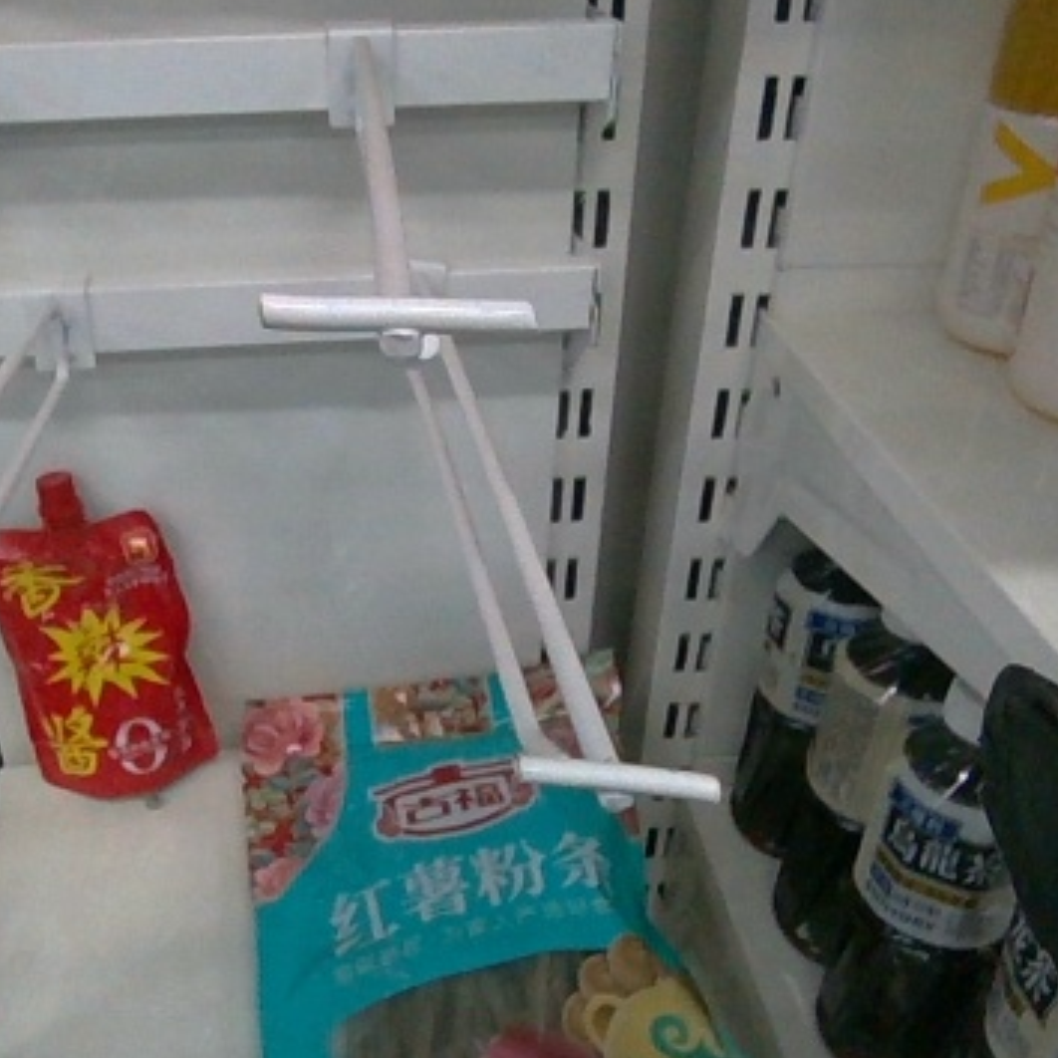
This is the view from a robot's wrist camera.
Q1. Camera-to-teal packet range? I need it in centimeters. Round it. Leave out the unit.
A1. 49

Q2. Measured side to side, is the small red pouch larger than 6 centimeters? Return a boolean.
A2. True

Q3. What's the camera's distance to the small red pouch? I need it in centimeters. Round it. Leave out the unit.
A3. 59

Q4. What is the true 3D distance from the teal packet to the small red pouch? I need it in centimeters. Round it. Leave out the unit.
A4. 23

